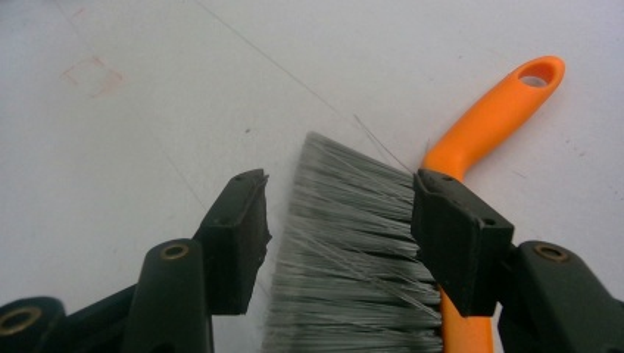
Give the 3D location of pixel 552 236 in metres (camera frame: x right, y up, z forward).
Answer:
(0.108, -0.027, 0.142)

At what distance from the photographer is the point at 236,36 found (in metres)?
0.23

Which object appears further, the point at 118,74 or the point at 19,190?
the point at 118,74

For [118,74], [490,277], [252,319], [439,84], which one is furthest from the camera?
[118,74]

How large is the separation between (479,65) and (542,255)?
17.5 centimetres

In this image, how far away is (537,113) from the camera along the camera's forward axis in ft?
0.59

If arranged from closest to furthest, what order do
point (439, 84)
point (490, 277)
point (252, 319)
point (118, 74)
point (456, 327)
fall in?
point (490, 277) < point (456, 327) < point (252, 319) < point (439, 84) < point (118, 74)

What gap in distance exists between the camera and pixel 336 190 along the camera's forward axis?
0.531ft

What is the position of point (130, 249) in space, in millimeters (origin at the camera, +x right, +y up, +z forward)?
(-87, -35, 153)

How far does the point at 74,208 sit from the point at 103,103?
0.252 feet

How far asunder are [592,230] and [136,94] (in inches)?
10.35

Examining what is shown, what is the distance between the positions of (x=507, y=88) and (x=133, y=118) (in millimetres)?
219

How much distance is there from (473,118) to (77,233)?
0.689ft

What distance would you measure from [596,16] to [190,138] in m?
0.28

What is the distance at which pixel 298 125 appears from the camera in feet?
0.61

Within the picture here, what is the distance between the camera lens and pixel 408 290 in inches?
5.30

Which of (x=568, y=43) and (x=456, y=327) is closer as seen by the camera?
(x=456, y=327)

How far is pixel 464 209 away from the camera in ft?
0.24

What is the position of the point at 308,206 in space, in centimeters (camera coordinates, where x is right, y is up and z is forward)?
(-0.2, -1.5, 15.8)

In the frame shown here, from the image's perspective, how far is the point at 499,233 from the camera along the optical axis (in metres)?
0.07

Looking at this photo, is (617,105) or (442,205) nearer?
(442,205)

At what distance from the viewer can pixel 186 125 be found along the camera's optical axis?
0.19 metres

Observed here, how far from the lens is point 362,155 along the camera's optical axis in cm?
17.2
